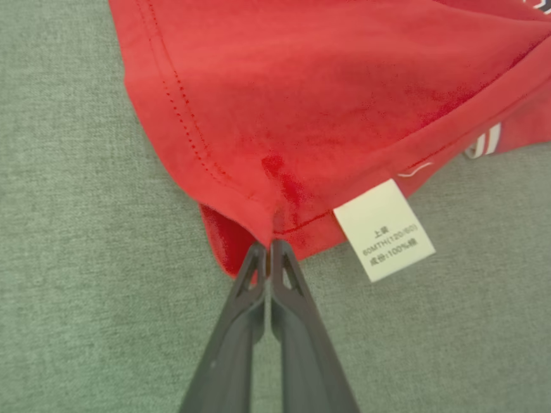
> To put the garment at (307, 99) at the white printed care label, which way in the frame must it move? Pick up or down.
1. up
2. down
2
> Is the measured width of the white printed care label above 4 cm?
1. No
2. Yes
1
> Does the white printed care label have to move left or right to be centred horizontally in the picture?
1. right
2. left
2
